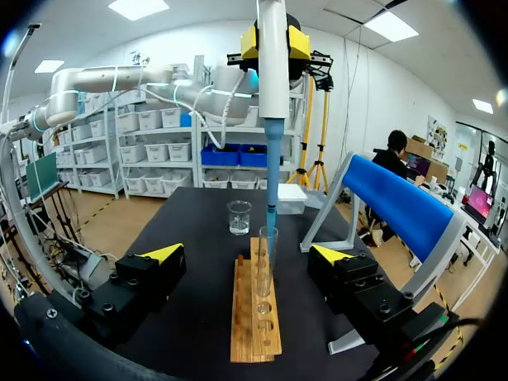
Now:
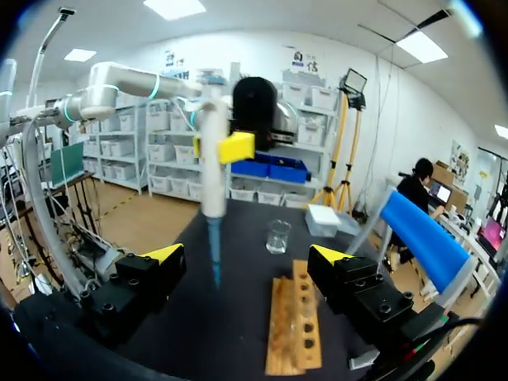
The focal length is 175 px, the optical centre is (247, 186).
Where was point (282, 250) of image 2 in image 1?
[246, 230]
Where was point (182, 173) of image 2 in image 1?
[155, 171]
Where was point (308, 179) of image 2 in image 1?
[281, 163]
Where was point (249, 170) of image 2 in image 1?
[221, 160]
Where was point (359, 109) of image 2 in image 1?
[327, 90]
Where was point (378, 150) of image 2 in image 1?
[351, 129]
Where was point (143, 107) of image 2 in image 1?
[111, 111]
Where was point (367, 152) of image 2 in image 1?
[339, 132]
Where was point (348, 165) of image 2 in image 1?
[320, 146]
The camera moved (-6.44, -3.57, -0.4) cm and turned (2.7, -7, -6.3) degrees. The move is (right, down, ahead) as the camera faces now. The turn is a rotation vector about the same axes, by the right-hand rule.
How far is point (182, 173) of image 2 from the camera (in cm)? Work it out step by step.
In image 1: (155, 171)
Lens distortion: too large to triangulate
Depth ≈ 240.3 cm
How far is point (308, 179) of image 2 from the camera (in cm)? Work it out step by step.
In image 1: (281, 163)
Lens distortion: small
Without the rotation = (281, 163) rotated by (-2.7, 7, 6.3) degrees = (306, 176)
Parallax in y = 176 - 179 = -3 px, too small to triangulate
Depth ≈ 195.1 cm
